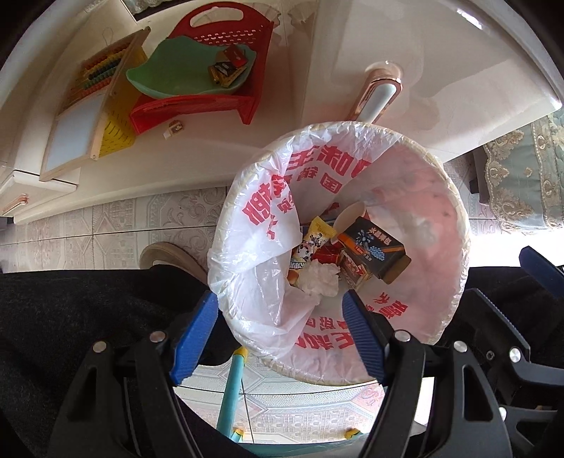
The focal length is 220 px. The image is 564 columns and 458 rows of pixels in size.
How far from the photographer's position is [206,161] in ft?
1.021

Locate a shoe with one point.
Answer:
[169, 257]

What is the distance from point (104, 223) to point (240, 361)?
0.462 metres

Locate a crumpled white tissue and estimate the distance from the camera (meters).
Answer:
(321,277), 0.315 meters

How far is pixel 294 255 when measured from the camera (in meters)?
0.306

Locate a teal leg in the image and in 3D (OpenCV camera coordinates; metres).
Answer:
(233, 388), at (-0.080, 0.262, 0.302)

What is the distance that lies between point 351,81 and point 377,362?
175mm

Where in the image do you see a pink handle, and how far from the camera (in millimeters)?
(377, 95), 124 millimeters

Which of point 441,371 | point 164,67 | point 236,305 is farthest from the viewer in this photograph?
point 164,67

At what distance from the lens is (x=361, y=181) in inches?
9.82

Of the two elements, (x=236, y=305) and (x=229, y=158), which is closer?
(x=236, y=305)

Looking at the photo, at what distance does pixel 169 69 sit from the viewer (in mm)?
248

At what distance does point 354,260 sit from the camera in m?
0.288

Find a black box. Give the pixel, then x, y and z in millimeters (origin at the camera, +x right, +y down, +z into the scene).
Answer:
(377, 250), at (124, 17, 253)

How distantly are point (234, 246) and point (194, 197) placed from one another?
11.64 inches

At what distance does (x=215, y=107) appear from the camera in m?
0.271

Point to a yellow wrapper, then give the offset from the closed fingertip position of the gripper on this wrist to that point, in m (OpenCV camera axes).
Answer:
(314, 240), offset (0.049, -0.030, 0.170)

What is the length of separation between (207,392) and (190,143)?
1.816ft

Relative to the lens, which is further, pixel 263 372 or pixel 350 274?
pixel 263 372

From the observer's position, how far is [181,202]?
16.36 inches

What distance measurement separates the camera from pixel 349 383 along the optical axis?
164mm

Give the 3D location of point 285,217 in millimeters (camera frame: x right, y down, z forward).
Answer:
(7, -21, 236)

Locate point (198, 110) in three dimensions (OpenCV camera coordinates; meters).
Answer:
(-0.127, -0.199, 0.280)
